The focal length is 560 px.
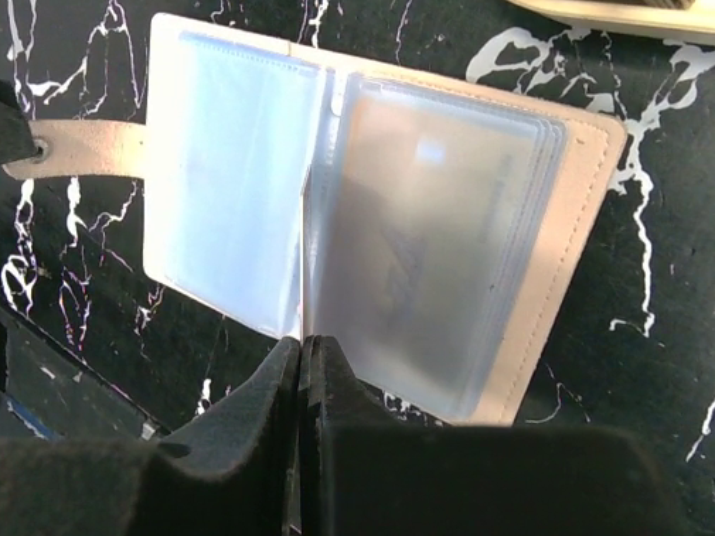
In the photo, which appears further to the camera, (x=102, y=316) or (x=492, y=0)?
(x=102, y=316)

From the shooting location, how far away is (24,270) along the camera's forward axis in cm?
28.3

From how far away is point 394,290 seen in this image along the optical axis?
0.576ft

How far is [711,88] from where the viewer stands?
0.439 feet

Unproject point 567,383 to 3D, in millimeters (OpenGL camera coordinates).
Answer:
(63, -35, -169)

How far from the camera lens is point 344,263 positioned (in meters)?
0.18

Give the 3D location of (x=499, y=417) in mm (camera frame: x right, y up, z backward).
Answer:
(44, -47, -175)

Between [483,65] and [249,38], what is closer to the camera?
[483,65]

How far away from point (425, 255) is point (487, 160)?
3.3 cm

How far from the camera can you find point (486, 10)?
5.93 inches

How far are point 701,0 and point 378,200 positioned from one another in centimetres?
9.1

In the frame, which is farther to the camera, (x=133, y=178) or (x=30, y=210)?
(x=30, y=210)

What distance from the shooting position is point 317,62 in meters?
0.17

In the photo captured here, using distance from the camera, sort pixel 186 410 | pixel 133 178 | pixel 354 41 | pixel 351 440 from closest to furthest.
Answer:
1. pixel 351 440
2. pixel 354 41
3. pixel 133 178
4. pixel 186 410

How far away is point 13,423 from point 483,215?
1.076 feet

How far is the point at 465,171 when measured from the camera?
155 millimetres

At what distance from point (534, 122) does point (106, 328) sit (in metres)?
0.22

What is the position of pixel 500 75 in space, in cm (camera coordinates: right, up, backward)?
(3.9, 5.2, -15.4)

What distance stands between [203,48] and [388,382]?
0.13m

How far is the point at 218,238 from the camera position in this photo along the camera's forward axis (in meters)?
0.21

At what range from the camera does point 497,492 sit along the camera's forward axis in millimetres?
32

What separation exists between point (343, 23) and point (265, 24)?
0.03m

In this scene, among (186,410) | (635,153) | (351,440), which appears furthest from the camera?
(186,410)
